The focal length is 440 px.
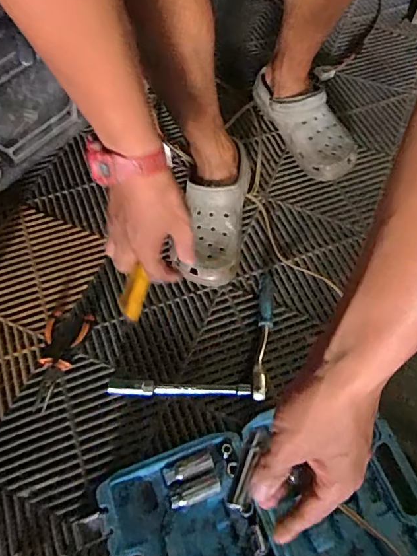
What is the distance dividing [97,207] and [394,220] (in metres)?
0.652

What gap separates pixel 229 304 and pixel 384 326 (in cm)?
46.9

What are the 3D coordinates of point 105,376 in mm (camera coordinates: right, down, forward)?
(-151, 145, 653)

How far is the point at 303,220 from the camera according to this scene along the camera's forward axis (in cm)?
79.0

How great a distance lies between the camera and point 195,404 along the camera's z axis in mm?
638

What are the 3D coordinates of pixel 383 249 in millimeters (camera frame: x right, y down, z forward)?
(94, -15, 238)

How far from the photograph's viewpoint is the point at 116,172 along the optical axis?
1.373 feet

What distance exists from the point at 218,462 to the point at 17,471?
266mm

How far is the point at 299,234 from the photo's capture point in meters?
0.778

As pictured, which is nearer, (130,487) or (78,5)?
(78,5)

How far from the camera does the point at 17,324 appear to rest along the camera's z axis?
0.690 meters

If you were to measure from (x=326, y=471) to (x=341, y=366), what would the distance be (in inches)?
3.44

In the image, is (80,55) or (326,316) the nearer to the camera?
(80,55)

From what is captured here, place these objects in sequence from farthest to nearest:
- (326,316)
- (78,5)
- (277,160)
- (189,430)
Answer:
(277,160)
(326,316)
(189,430)
(78,5)

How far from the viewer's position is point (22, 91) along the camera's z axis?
2.036ft

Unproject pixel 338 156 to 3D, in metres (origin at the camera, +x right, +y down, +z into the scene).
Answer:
(0.238, -0.221, 0.803)

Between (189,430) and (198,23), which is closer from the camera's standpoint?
(198,23)

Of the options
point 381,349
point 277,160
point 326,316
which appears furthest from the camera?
point 277,160

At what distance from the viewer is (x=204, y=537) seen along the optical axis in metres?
0.547

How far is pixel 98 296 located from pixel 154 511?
1.068 ft

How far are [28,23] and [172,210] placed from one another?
0.207 m

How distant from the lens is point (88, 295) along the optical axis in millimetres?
716

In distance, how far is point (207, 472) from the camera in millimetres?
563
